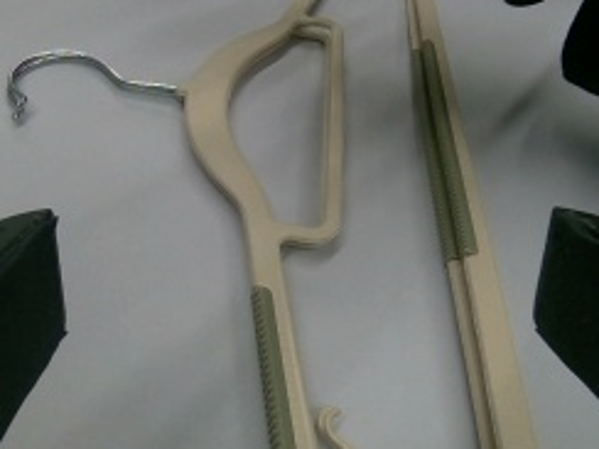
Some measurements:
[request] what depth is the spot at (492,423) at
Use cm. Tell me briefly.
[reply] The depth of the spot at (492,423) is 17.5 centimeters.
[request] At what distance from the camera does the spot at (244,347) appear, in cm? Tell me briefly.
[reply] The spot at (244,347) is at a depth of 17.4 centimeters.
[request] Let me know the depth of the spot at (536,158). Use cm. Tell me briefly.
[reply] Measured from the camera, the spot at (536,158) is 26.9 centimeters away.
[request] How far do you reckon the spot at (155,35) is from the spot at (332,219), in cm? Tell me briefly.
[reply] Measured point to point, the spot at (155,35) and the spot at (332,219) are 14.8 centimeters apart.
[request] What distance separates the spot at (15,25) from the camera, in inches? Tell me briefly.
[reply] The spot at (15,25) appears at a camera distance of 10.1 inches.
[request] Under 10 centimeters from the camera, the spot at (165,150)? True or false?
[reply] false
